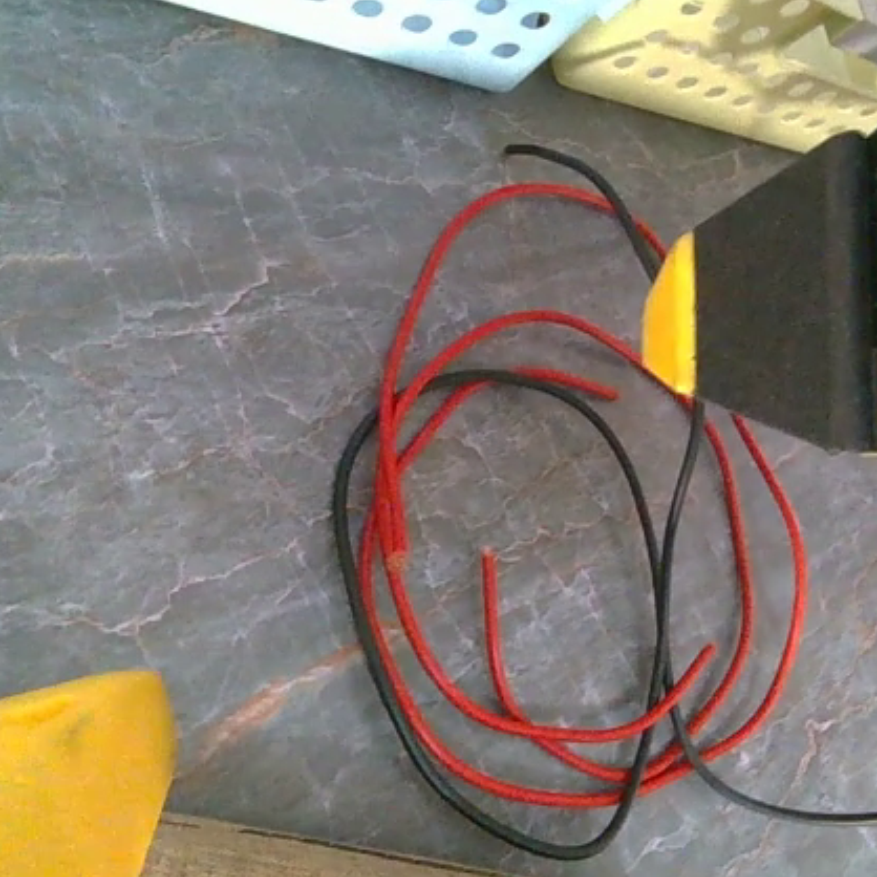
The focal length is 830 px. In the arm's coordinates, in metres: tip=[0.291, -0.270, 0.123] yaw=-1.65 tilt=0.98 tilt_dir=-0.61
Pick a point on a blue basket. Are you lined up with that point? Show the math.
Blue basket: at (473, 5)
Spot straight below the gripper: (233, 709)
Gap right in the image ≈ 0.030 m
Gap up in the image ≈ 0.176 m
Image right, in the arm's axes = (cos(yaw), sin(yaw)) = (cos(-1.65), sin(-1.65)) = (-0.079, -0.997)
Image up, in the arm's axes = (-sin(yaw), cos(yaw)) = (0.997, -0.079)
Move = gap right × image right + gap up × image up = 0.030 × (-0.079, -0.997) + 0.176 × (0.997, -0.079) = (0.173, -0.044) m
New position = tip + move = (0.291, -0.270) + (0.173, -0.044) = (0.464, -0.314) m
Length of the move = √(0.173² + (-0.044)²) = 0.179 m
Lined up (within 0.02 m)? 0.179 ≥ 0.02, so no
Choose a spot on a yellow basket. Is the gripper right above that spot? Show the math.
Yellow basket: at (724, 47)
Spot straight below the gripper: (233, 709)
Gap right in the image ≈ 0.119 m
Gap up in the image ≈ 0.201 m
Image right, in the arm's axes = (cos(yaw), sin(yaw)) = (cos(-1.65), sin(-1.65)) = (-0.079, -0.997)
Image up, in the arm's axes = (-sin(yaw), cos(yaw)) = (0.997, -0.079)
Move = gap right × image right + gap up × image up = 0.119 × (-0.079, -0.997) + 0.201 × (0.997, -0.079) = (0.191, -0.135) m
New position = tip + move = (0.291, -0.270) + (0.191, -0.135) = (0.482, -0.405) m
Length of the move = √(0.191² + (-0.135)²) = 0.234 m
Lined up (within 0.02 m)? 0.234 ≥ 0.02, so no
